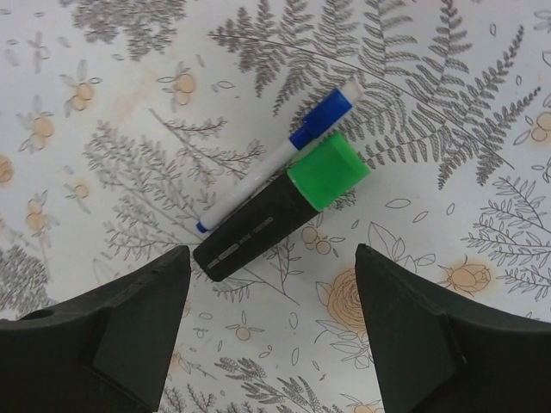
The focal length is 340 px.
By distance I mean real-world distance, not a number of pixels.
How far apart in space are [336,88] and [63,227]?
18.6 cm

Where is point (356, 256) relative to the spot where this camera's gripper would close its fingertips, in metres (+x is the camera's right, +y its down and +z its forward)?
(0.038, 0.002, 0.003)

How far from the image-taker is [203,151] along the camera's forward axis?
187 millimetres

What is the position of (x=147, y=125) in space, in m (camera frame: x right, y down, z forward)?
(-0.072, -0.048, 0.188)

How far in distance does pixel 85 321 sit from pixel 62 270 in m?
0.183

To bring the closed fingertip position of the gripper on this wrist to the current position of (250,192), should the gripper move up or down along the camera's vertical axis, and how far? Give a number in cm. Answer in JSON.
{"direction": "up", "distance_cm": 2.9}

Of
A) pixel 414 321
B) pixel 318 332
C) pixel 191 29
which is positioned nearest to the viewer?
pixel 414 321

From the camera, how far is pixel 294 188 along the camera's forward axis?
0.167m

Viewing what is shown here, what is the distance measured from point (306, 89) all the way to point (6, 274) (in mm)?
234

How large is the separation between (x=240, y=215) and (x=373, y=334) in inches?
3.49

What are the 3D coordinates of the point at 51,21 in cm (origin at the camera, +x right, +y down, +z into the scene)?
(-12.3, -10.4, 18.4)

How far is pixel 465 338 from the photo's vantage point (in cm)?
6.3

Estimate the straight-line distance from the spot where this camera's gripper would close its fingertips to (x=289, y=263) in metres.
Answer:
0.047

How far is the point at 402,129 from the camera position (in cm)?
16.7

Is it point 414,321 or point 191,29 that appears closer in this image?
point 414,321

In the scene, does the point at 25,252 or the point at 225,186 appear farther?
the point at 25,252

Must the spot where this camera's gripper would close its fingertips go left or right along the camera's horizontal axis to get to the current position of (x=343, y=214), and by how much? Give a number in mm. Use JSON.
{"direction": "right", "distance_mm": 37}

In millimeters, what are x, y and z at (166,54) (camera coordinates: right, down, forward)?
(-58, -82, 178)

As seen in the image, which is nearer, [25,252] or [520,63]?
[520,63]

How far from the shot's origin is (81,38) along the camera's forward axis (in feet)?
0.601

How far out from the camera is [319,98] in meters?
0.170

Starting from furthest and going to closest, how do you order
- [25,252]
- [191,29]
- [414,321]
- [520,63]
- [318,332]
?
1. [25,252]
2. [318,332]
3. [191,29]
4. [520,63]
5. [414,321]

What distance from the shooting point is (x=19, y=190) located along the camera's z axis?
21.2cm

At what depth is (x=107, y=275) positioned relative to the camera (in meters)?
0.216

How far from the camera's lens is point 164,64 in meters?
0.179

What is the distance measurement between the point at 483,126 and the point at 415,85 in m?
0.038

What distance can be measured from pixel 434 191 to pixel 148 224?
0.161m
